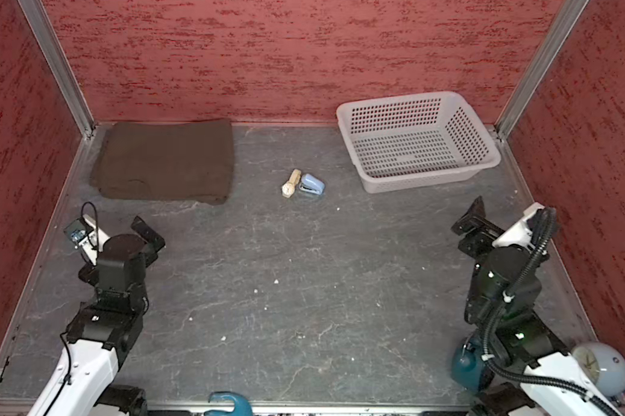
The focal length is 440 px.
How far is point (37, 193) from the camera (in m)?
1.03
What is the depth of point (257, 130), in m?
1.24
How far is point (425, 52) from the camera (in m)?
1.08
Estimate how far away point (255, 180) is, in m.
1.11
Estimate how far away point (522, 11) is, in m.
1.00
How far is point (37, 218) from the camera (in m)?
1.03
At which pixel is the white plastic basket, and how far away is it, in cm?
(438, 133), 121.4 cm
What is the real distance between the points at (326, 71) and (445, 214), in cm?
46.2
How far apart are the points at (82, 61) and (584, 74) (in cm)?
118.4
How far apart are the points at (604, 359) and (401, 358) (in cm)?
34.2
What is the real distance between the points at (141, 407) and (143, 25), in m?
0.80
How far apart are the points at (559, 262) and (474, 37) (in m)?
0.57
